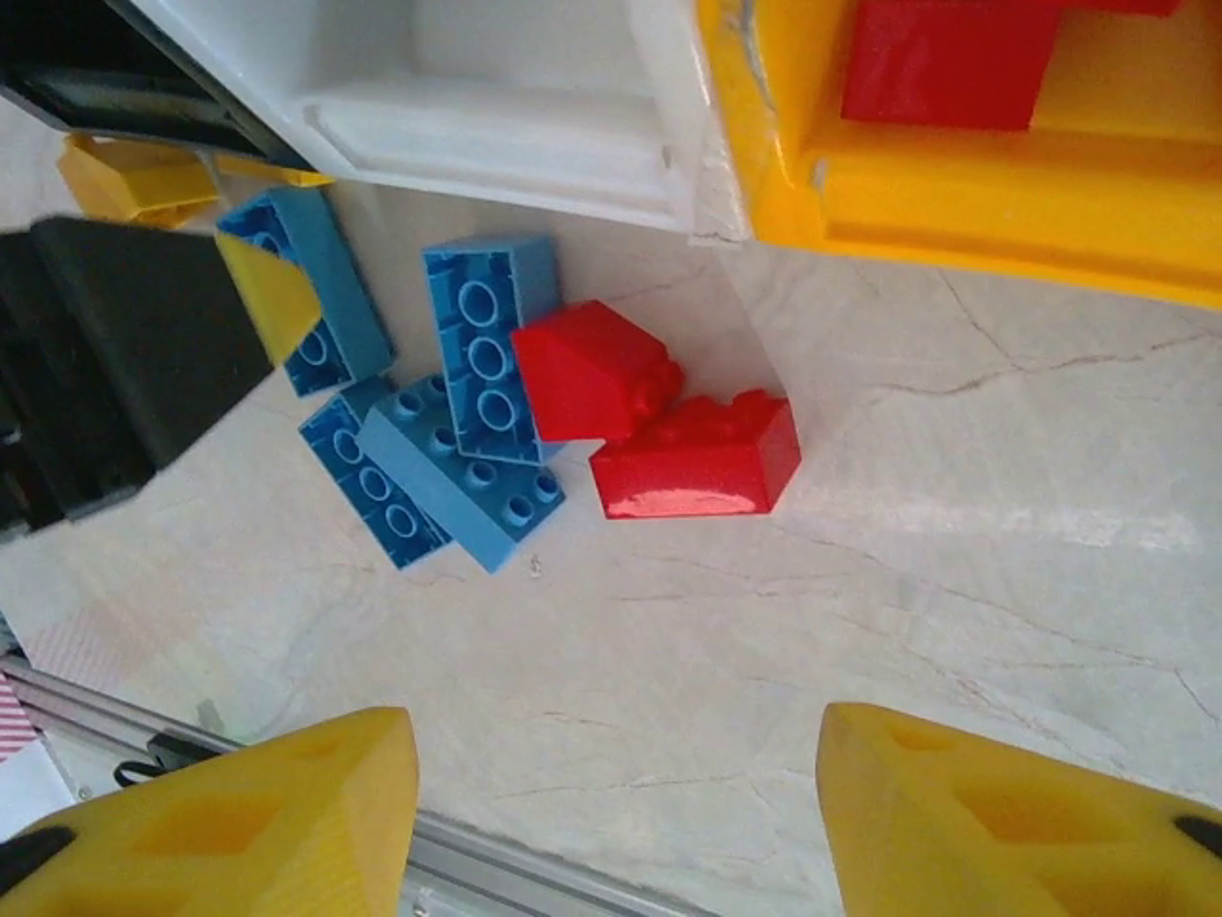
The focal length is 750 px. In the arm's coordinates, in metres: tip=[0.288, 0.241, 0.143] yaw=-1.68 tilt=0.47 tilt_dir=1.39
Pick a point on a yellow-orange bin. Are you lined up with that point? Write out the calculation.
Yellow-orange bin: at (993, 191)
Where the gripper would land: (833, 409)
Error right in the image ≈ 0.030 m
Error up in the image ≈ 0.059 m
Image right, in the arm's axes = (cos(yaw), sin(yaw)) = (cos(-1.68), sin(-1.68)) = (-0.109, -0.994)
Image up, in the arm's axes = (-sin(yaw), cos(yaw)) = (0.994, -0.109)
Move = error right · image right + error up · image up = 0.030 · (-0.109, -0.994) + 0.059 · (0.994, -0.109) = (0.055, -0.036) m
Target = tip + move = (0.288, 0.241) + (0.055, -0.036) = (0.343, 0.205) m
Distance to move = √(0.055² + (-0.036)²) = 0.066 m
Lined up (within 0.02 m)? 0.066 ≥ 0.02, so no
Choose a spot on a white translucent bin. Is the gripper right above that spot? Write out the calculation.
White translucent bin: at (497, 115)
Where the gripper would land: (833, 409)
Error right in the image ≈ -0.069 m
Error up in the image ≈ 0.072 m
Image right, in the arm's axes = (cos(yaw), sin(yaw)) = (cos(-1.68), sin(-1.68)) = (-0.109, -0.994)
Image up, in the arm's axes = (-sin(yaw), cos(yaw)) = (0.994, -0.109)
Move = error right · image right + error up · image up = -0.069 · (-0.109, -0.994) + 0.072 · (0.994, -0.109) = (0.079, 0.061) m
Target = tip + move = (0.288, 0.241) + (0.079, 0.061) = (0.367, 0.302) m
Distance to move = √(0.079² + 0.061²) = 0.100 m
Lined up (within 0.02 m)? 0.100 ≥ 0.02, so no
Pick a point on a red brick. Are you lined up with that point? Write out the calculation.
Red brick: at (946, 58)
Where the gripper would land: (833, 409)
Error right in the image ≈ 0.018 m
Error up in the image ≈ 0.079 m
Image right, in the arm's axes = (cos(yaw), sin(yaw)) = (cos(-1.68), sin(-1.68)) = (-0.109, -0.994)
Image up, in the arm's axes = (-sin(yaw), cos(yaw)) = (0.994, -0.109)
Move = error right · image right + error up · image up = 0.018 · (-0.109, -0.994) + 0.079 · (0.994, -0.109) = (0.077, -0.027) m
Target = tip + move = (0.288, 0.241) + (0.077, -0.027) = (0.365, 0.214) m
Distance to move = √(0.077² + (-0.027)²) = 0.082 m
Lined up (within 0.02 m)? 0.082 ≥ 0.02, so no
